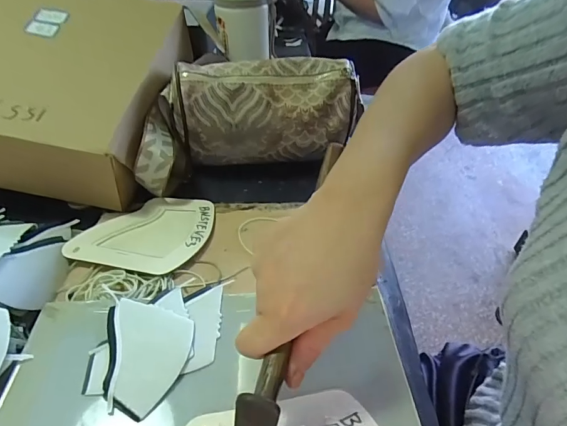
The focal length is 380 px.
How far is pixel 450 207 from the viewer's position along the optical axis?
1692 mm

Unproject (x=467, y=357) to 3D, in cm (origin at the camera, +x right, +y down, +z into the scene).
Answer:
(21.9, 17.2, 45.3)

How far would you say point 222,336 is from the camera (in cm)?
30.3

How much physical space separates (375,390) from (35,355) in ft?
0.835

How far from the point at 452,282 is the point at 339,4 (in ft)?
3.580

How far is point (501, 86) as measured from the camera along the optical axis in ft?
0.921

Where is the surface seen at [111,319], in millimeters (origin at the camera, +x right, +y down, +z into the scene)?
(-139, 86, 309)

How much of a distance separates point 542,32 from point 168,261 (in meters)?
0.350

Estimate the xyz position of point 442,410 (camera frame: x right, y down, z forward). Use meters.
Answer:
(0.168, 0.209, 0.403)

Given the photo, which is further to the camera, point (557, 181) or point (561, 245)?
point (557, 181)

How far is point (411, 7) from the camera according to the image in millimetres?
1266

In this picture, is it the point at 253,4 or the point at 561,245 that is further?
the point at 253,4

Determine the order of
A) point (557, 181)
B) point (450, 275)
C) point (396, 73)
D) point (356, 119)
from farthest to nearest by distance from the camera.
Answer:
point (450, 275)
point (356, 119)
point (396, 73)
point (557, 181)

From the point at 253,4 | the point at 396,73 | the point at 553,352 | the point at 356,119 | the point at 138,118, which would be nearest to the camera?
the point at 553,352

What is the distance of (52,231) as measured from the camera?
0.394 meters

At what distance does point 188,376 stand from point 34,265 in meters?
0.194

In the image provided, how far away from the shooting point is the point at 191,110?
45.9cm

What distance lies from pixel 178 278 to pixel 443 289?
3.813ft

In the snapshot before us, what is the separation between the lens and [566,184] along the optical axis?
0.777ft

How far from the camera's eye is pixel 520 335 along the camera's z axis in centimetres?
22.9

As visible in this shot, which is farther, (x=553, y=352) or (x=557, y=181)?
(x=557, y=181)

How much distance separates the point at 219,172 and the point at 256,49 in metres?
0.316

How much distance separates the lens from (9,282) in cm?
33.4
